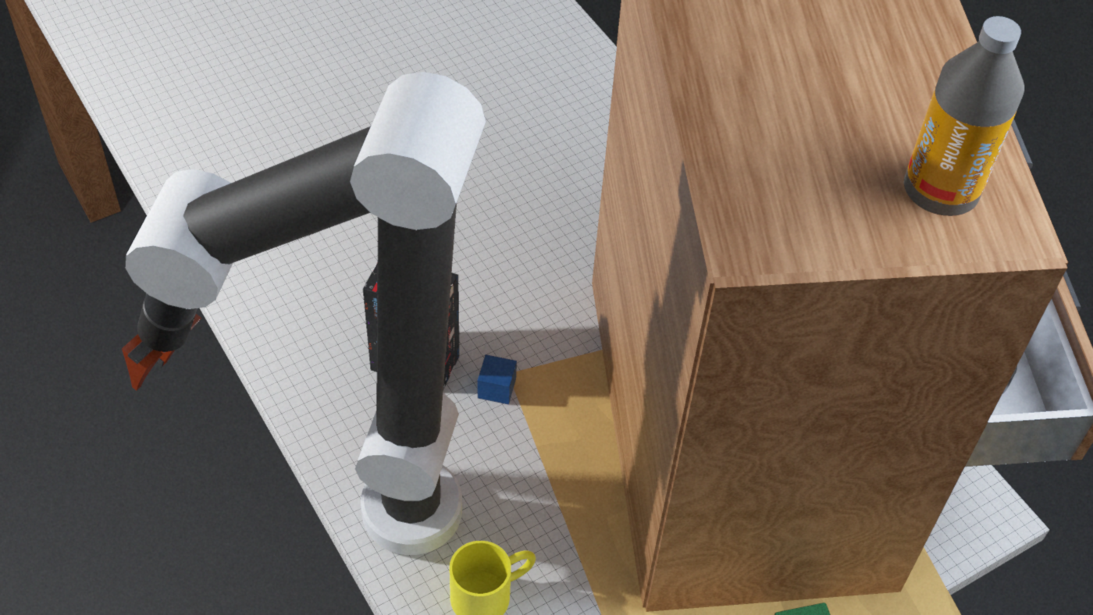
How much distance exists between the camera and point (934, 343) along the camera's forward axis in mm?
1335

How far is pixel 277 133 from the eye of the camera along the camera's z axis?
85.68 inches

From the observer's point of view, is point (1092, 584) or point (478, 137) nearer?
point (478, 137)

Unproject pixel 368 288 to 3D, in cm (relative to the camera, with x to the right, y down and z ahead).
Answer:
(-21.7, -2.3, 178.2)

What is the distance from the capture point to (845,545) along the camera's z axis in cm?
164.1

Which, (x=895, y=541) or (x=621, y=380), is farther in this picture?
(x=621, y=380)

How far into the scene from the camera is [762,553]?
1.636m

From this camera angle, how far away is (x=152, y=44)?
89.81 inches

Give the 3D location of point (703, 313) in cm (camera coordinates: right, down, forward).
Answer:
(13.7, 0.5, 127.5)

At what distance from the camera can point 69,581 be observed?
2704 millimetres

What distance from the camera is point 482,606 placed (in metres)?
1.668

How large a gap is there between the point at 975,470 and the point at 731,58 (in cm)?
73.9

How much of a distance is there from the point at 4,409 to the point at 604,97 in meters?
1.460

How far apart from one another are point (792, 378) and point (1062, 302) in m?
0.399

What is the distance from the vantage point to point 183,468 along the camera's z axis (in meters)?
2.861

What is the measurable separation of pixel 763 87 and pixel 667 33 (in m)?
0.114

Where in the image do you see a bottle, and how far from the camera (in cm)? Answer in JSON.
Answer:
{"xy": [966, 122], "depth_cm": 120.7}

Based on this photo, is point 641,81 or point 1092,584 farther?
point 1092,584
